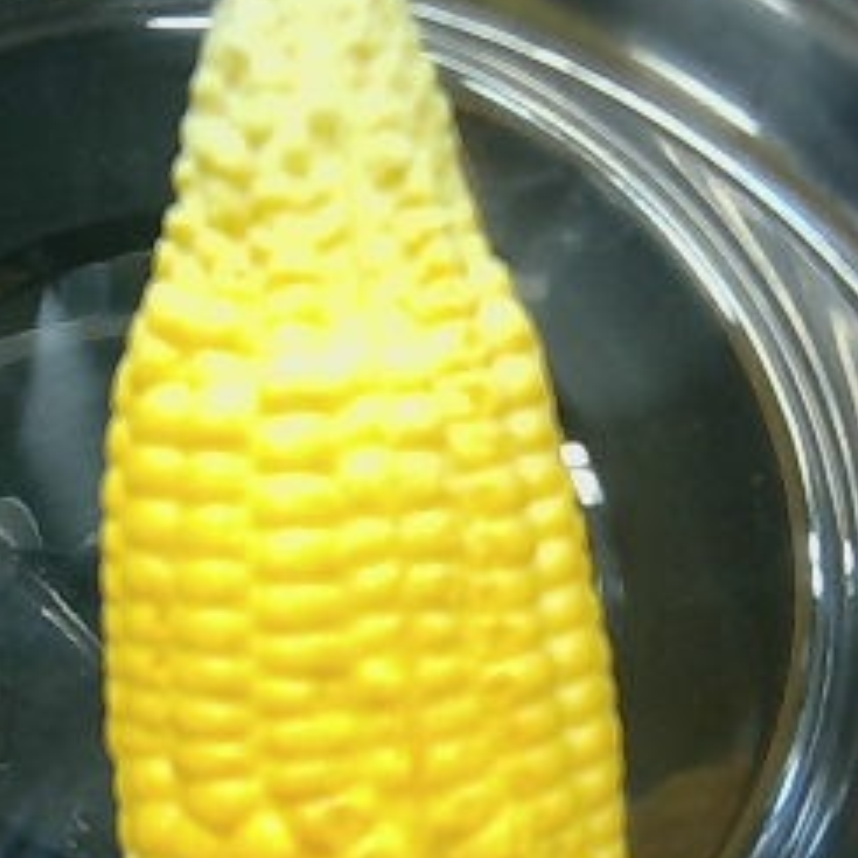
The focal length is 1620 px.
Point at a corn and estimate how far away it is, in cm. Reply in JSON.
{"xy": [358, 656], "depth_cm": 12.2}
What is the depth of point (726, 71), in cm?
14.9
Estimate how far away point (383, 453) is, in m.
0.122
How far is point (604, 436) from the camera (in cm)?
25.1
